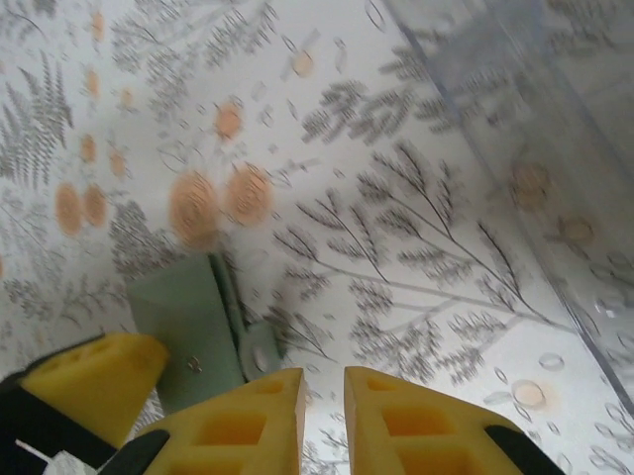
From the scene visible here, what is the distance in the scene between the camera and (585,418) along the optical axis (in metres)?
0.116

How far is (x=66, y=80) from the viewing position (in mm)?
271

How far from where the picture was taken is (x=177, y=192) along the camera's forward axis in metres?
0.214

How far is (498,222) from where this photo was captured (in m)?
0.124

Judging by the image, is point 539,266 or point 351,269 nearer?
point 539,266

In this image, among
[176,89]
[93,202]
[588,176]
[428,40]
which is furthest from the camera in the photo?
[93,202]

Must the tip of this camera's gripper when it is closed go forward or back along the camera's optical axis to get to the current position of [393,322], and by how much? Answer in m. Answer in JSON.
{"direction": "forward", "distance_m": 0.056}

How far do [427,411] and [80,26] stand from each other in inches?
12.13

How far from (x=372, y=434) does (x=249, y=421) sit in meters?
0.024

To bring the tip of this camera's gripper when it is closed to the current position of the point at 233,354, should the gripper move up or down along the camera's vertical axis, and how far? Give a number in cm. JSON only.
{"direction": "down", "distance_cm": 2.0}

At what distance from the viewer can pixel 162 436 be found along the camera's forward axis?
0.204ft

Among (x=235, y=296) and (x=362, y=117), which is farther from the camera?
(x=235, y=296)

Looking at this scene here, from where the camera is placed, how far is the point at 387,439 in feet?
0.199

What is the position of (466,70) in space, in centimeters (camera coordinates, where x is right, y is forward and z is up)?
(4.7, 12.5, 5.4)

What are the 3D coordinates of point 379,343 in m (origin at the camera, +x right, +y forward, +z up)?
(0.024, 0.153, -0.042)

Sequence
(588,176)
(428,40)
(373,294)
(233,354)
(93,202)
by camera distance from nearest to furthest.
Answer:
(588,176), (428,40), (373,294), (233,354), (93,202)

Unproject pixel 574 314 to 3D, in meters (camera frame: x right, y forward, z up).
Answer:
(0.076, 0.115, -0.023)

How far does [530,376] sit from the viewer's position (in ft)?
0.404

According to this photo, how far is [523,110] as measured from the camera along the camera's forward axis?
11.7 centimetres

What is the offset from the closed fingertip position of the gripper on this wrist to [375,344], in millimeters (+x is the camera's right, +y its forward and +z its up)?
(21, 61, -7)

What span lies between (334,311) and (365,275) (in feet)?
0.073

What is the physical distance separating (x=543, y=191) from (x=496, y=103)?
0.102 feet

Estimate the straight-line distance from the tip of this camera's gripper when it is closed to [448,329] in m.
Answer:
0.062

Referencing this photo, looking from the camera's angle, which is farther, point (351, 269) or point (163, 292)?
point (163, 292)

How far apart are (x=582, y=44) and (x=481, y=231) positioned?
0.195 ft

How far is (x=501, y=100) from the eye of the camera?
12.0 cm

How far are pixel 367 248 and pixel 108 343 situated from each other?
0.435ft
